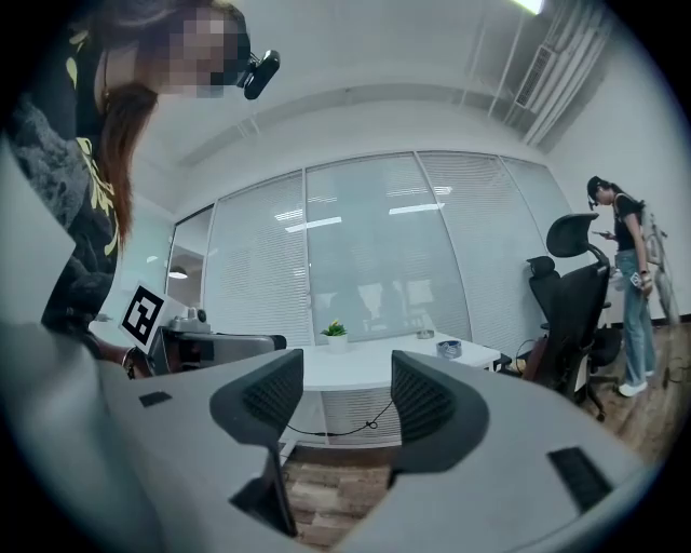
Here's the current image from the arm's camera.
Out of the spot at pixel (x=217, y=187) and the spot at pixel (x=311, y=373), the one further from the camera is the spot at pixel (x=217, y=187).
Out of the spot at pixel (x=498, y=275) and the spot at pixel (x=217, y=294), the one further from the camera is the spot at pixel (x=217, y=294).
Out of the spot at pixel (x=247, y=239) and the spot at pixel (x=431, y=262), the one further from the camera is the spot at pixel (x=247, y=239).
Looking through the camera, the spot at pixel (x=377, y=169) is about 1.31 meters away.
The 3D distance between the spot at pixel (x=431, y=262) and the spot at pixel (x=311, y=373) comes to 1.01 meters.
